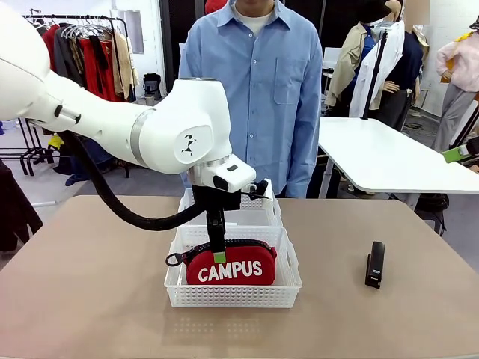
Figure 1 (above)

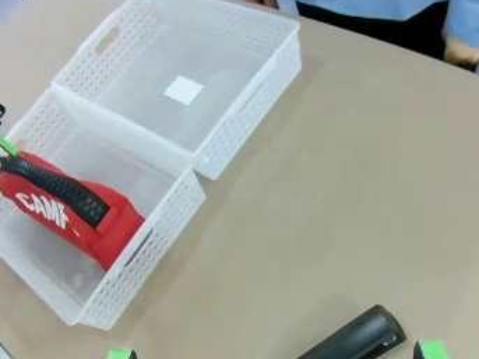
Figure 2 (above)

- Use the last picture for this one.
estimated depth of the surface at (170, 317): 21.0 inches
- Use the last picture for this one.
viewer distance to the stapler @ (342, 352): 16.2 inches
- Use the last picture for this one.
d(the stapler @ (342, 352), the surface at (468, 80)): 14.3 inches
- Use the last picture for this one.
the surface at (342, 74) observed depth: 24.5 inches
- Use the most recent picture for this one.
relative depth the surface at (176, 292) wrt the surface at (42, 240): -3.8 inches
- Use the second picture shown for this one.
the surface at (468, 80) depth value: 22.2 inches
